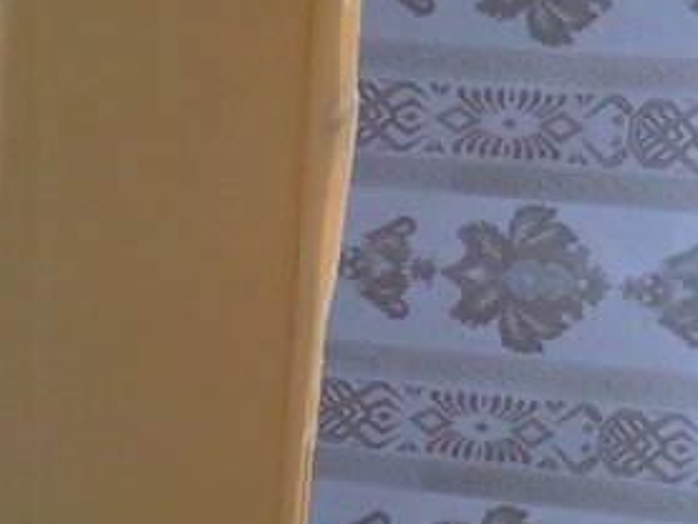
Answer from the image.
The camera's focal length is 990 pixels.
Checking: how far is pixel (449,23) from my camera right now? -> 45.5 centimeters
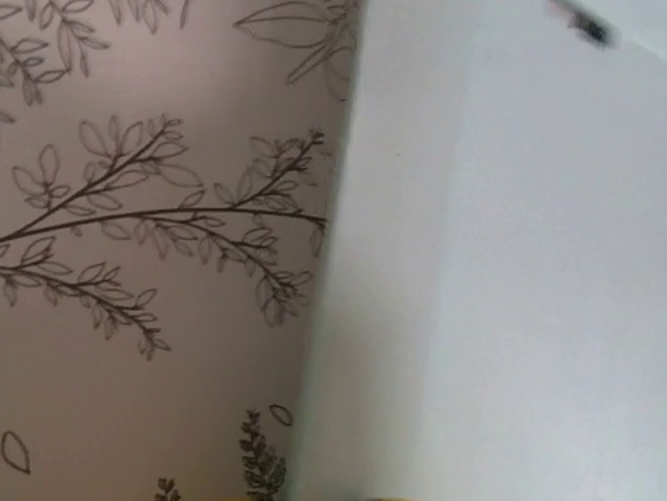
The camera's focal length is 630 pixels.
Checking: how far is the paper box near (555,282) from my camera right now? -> 13.1 centimeters
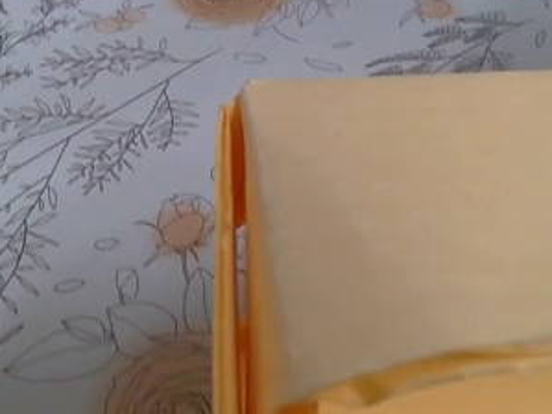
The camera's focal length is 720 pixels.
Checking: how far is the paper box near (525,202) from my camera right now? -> 6.1 centimeters
